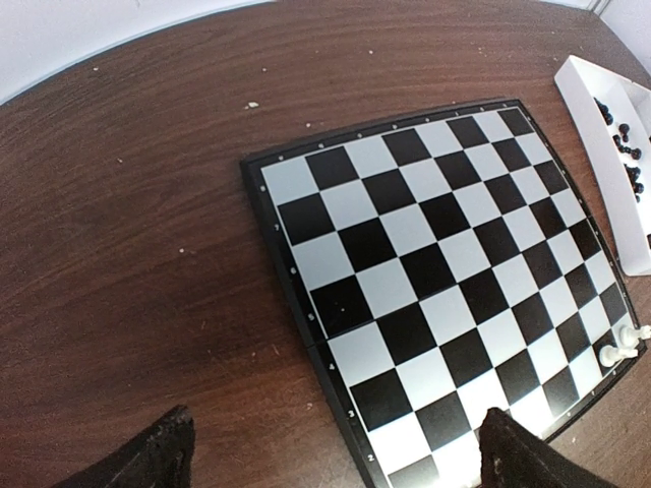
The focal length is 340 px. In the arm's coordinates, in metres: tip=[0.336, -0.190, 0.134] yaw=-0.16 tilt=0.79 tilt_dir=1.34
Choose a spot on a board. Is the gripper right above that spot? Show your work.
Board: pixel (446, 266)
Going straight down, the gripper lands at: (323, 401)
Error right in the image ≈ 0.082 m
Error up in the image ≈ 0.089 m
Image right, in the arm's axes = (cos(yaw), sin(yaw)) = (cos(-0.16), sin(-0.16)) = (0.987, -0.159)
Image up, in the arm's axes = (-sin(yaw), cos(yaw)) = (0.159, 0.987)
Move = error right * image right + error up * image up = 0.082 * (0.987, -0.159) + 0.089 * (0.159, 0.987) = (0.095, 0.075) m
New position = tip + move = (0.336, -0.190) + (0.095, 0.075) = (0.431, -0.115) m
Distance to move = sqrt(0.095^2 + 0.075^2) = 0.121 m
Lined up (within 0.02 m)? 0.121 >= 0.02, so no
